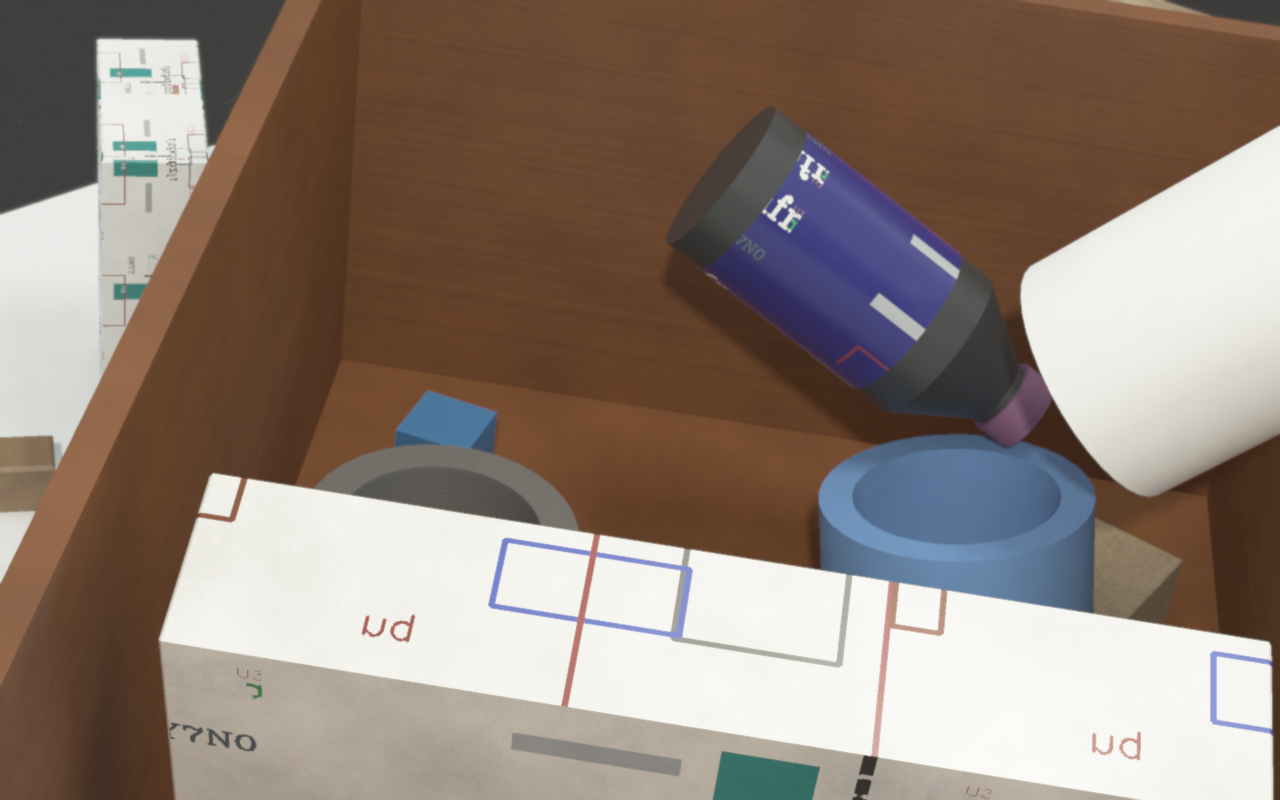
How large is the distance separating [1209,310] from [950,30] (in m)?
0.219

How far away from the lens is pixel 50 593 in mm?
711

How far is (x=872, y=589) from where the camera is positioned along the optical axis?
2.501 feet

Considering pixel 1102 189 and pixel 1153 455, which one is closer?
pixel 1153 455

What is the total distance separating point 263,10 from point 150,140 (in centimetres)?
197.3

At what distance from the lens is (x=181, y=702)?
754 millimetres

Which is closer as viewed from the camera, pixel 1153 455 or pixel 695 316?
pixel 1153 455

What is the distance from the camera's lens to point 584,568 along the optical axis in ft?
2.490

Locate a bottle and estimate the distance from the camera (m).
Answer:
(856,281), 0.977 m

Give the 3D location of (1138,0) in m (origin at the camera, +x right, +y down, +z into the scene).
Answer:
(0.398, -0.319, 2.172)

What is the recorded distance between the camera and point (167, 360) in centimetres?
81.3

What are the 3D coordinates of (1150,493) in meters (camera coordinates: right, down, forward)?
(0.174, 0.032, 0.930)

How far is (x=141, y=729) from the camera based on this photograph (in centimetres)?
86.2

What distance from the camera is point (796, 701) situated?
0.736 m

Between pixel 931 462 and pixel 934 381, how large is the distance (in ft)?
0.170

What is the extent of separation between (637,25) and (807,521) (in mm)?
215

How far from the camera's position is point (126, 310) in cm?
105.0
